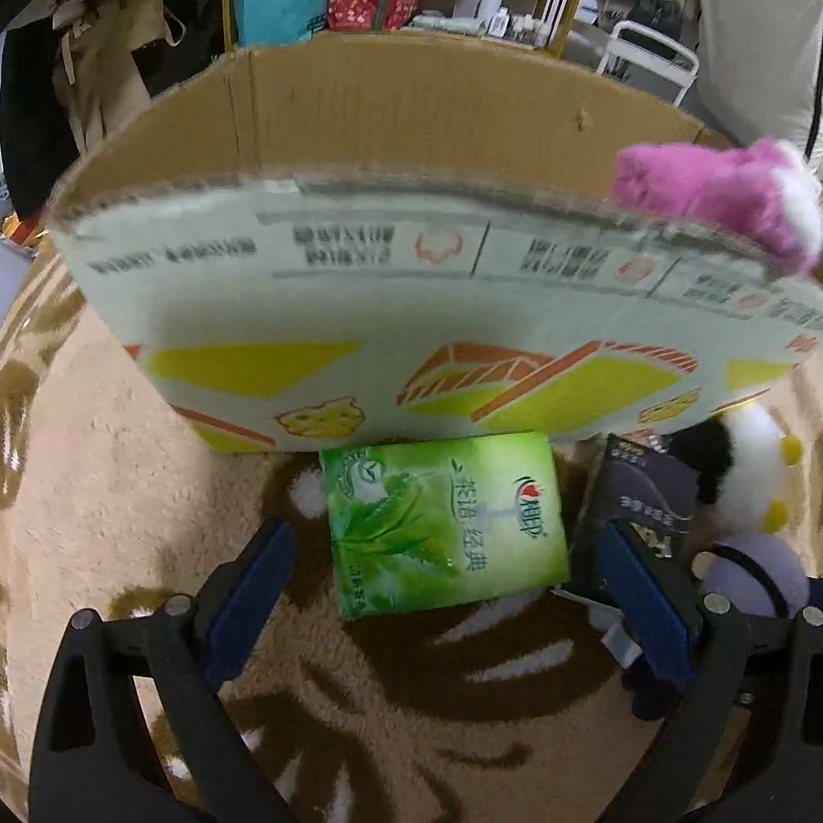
### would the green tissue pack at pixel [446, 525] be more than 0.027m across
Reply YES or NO.
YES.

### what depth is the dark tissue pack at pixel [643, 501] at
I need it in m. Roughly is fine.
0.13m.

### What's the spatial distance between the white plush at pixel [750, 468] and the cardboard box at pixel [389, 303], in m? Roughly is fine.
0.16m.

### Depth-wise, which is further back, the white plush at pixel [750, 468] or the pink plush at pixel [725, 189]?
The white plush.

